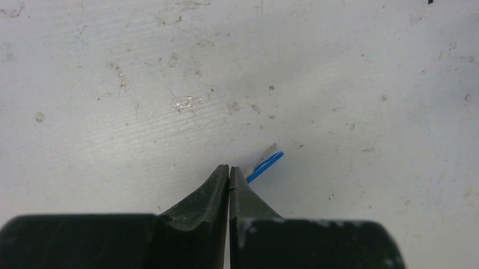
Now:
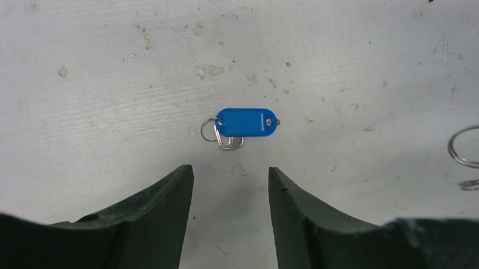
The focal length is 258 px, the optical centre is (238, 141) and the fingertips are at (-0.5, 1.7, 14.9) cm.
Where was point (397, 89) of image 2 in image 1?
[398, 102]
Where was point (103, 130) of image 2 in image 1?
[82, 172]
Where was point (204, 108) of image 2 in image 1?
[184, 141]
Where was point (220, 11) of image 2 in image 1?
[195, 40]
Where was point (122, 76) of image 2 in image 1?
[98, 116]
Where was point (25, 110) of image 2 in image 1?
[4, 157]
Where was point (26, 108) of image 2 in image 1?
[5, 156]
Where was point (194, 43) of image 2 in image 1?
[170, 75]
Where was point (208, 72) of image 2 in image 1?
[185, 104]
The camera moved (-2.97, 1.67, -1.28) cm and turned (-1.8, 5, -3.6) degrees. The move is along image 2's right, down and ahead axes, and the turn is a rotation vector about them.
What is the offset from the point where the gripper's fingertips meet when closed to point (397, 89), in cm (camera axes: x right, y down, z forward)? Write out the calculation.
Same point in image 1: (398, 102)
Lens distortion: small
With the camera's turn undone = (398, 102) rotated by (1.8, -5, 3.6) degrees = (371, 105)
Parallax in x = 371 - 397 = -26 px
Pixels from centre = 371 - 238 = 133 px
Depth = (focal length * move right - pixels from centre * move ahead) / parallax = (258 * (-2.97) - 133 * (-1.28)) / (-26) = (-766.26 - (-170.24)) / (-26) = -596.02 / (-26) = 22.9 cm
Right of the camera ≈ 14.3 cm
Down from the camera ≈ -4.7 cm
From the fingertips = (right, down, depth) - fingertips = (14.3, -4.7, 22.9) - (-0.5, 1.7, 14.9) = (14.8, -6.4, 8.0) cm
Would the fingertips close on that exact spot? no
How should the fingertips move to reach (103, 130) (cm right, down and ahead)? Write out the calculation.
Same point in image 1: (82, 172)
Lens distortion: small
With the camera's turn undone = (82, 172) rotated by (1.8, -5, 3.6) degrees = (48, 154)
Parallax in x = 48 - 103 = -55 px
Pixels from centre = 48 - 238 = -190 px
Depth = (focal length * move right - pixels from centre * move ahead) / parallax = (258 * (-2.97) - (-190) * (-1.28)) / (-55) = (-766.26 - 243.2) / (-55) = -1009.46 / (-55) = 18.4 cm
Right of the camera = (x - centre x) * depth / focal length = (103 - 238) * 18.4 / 258 = -9.6 cm
Down from the camera = (y - centre y) * depth / focal length = (130 - 141) * 18.4 / 258 = -0.8 cm
From the fingertips = (right, down, depth) - fingertips = (-9.6, -0.8, 18.4) - (-0.5, 1.7, 14.9) = (-9.1, -2.5, 3.5) cm
Would the fingertips close on that exact spot? no
